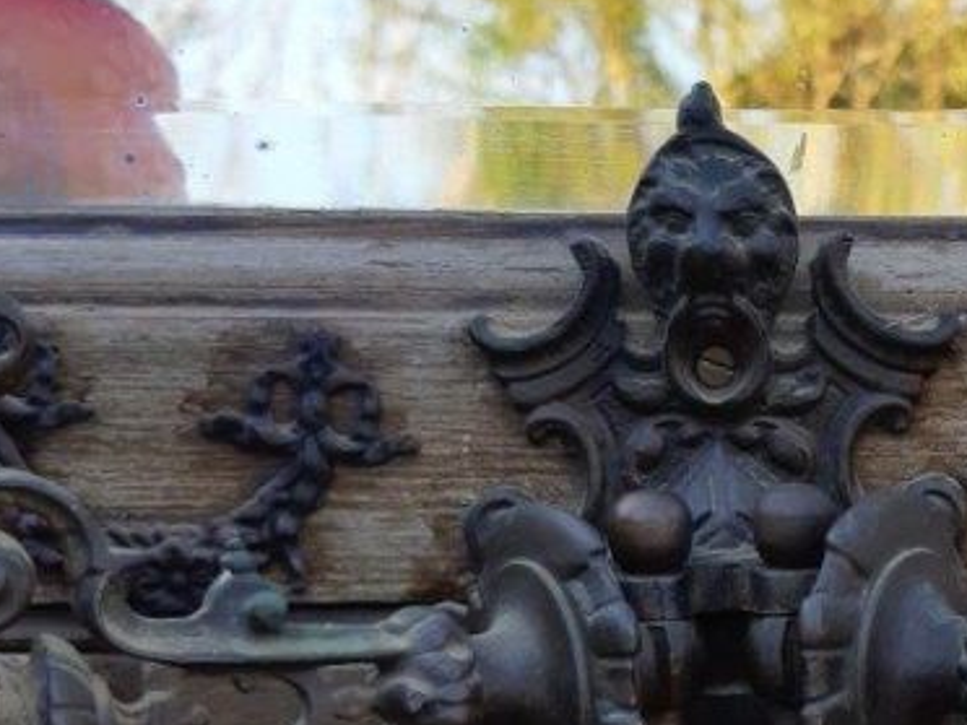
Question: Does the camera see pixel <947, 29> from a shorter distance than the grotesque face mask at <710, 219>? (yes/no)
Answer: No

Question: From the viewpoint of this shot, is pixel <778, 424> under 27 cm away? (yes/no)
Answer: No

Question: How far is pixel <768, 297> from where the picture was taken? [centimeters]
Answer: 56.9

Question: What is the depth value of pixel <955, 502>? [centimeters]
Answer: 58.0

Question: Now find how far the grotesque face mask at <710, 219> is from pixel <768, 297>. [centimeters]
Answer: 2.7

